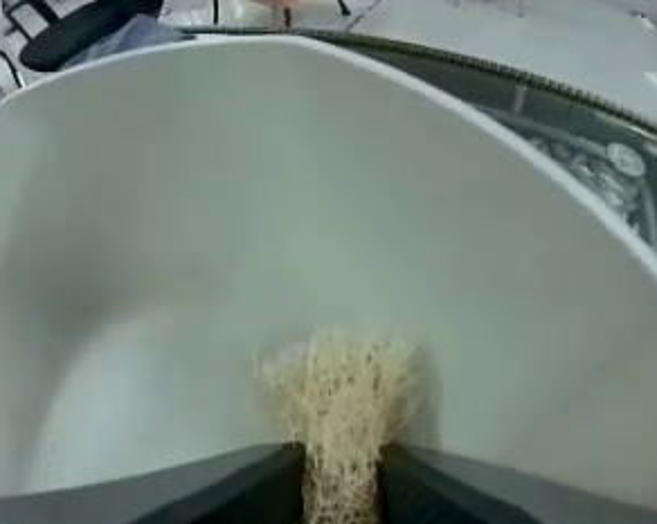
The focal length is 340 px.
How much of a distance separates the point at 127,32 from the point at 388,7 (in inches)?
81.22

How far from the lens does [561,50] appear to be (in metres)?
1.528

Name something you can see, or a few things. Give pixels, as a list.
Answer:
- tan loofah scrubber (340,441)

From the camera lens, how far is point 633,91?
1.343m

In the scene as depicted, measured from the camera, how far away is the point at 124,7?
0.986 m

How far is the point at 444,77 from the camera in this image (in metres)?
0.248

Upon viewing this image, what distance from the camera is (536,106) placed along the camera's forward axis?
228 millimetres

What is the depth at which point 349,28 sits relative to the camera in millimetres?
1666

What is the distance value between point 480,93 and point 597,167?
105 millimetres

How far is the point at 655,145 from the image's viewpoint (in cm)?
19.8

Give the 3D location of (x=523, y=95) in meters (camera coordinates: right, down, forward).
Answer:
(0.151, -0.133, 0.232)

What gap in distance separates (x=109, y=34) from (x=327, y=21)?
119.3 cm

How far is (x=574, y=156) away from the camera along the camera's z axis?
209 mm

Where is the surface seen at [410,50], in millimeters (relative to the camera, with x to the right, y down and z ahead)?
(66, -176, 255)
